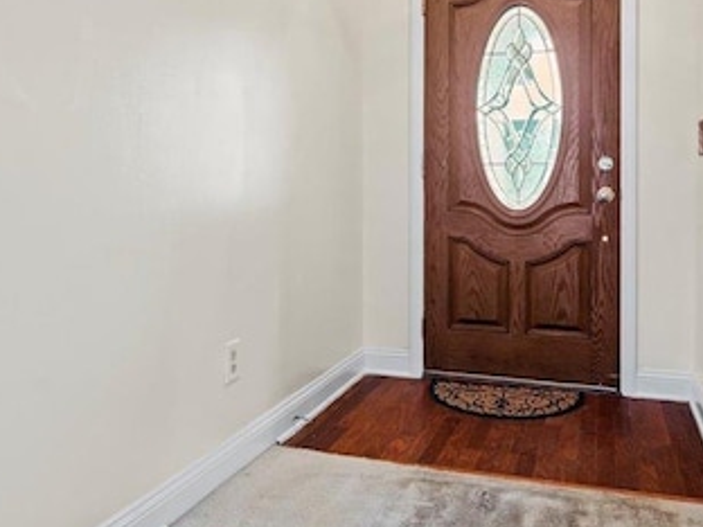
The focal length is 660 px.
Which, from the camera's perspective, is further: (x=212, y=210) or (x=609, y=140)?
(x=609, y=140)

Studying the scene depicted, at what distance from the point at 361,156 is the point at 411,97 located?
0.39 meters

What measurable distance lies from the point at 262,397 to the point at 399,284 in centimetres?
114

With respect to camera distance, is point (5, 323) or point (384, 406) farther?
point (384, 406)

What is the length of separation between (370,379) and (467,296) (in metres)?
0.63

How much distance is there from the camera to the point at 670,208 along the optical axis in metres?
2.89

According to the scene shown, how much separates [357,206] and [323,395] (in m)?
0.95

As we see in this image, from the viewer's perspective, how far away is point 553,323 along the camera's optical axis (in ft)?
10.3

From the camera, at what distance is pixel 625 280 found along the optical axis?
298cm

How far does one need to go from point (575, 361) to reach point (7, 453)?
241 centimetres

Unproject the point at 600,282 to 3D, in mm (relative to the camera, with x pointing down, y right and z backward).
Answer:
(84, 1162, -3027)

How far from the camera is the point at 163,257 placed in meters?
1.89

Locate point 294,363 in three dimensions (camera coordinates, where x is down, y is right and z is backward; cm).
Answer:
(39, -22, -271)

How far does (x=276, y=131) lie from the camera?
8.17 ft

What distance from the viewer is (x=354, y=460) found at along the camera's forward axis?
236 cm

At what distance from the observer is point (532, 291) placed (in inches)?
124

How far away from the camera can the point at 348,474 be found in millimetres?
2249

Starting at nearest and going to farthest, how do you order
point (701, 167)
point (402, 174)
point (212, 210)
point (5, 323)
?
1. point (5, 323)
2. point (212, 210)
3. point (701, 167)
4. point (402, 174)

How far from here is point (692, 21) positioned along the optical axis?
2.75 metres

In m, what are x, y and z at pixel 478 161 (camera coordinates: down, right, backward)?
(-0.50, 0.63, -3.17)

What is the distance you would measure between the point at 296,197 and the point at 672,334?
179cm

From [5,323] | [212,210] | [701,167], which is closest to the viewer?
[5,323]

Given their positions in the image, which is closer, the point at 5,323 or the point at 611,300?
the point at 5,323
